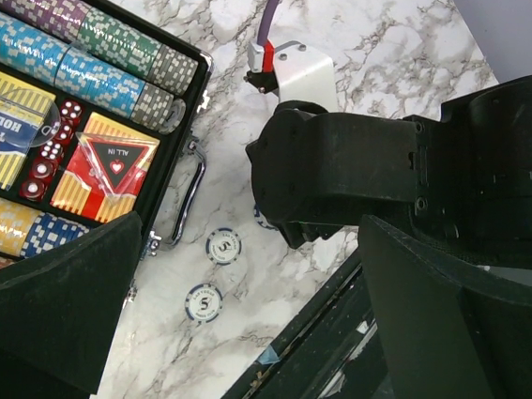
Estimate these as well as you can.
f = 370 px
Question: Would a 10 cm advance of the TCP along its approach vector fall short of the white bracket located at (304, 70)? Yes or no?
Answer: Yes

Question: What depth does the camera see the card box located at (9, 117) at in cm? Digits only.
Answer: 30.5

Question: From the jaws, how far left or right is the white bracket located at (304, 70) in cm? Digits only. Positive means right.
Answer: 3.6

